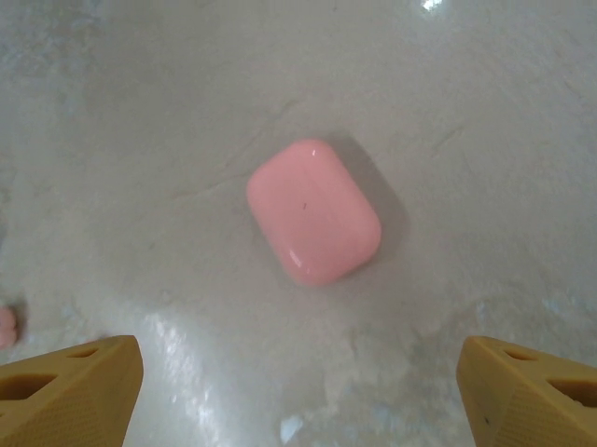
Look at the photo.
hey which is further back, the spot at 549,60 or the spot at 213,77
Answer: spot at 213,77
If you measured straight from the spot at 549,60 to the spot at 477,162 with a ruler, what would you get, in millimeters? Digits only.
Answer: 53
depth of the spot at 168,47
Measure in millimeters. Digits only.
Answer: 209
How far off is the spot at 477,162 from whoever took this picture, in millimeters? Digits only.
Answer: 155
Distance, the spot at 168,47 to the spot at 213,77, in millimeters? Digits only.
Answer: 38
What is the direct line distance between the spot at 246,62 and the spot at 302,248, in millimeters? Digits only.
Answer: 108
Camera-to-spot at 302,248 range, in millimeters? Digits only.
Answer: 149
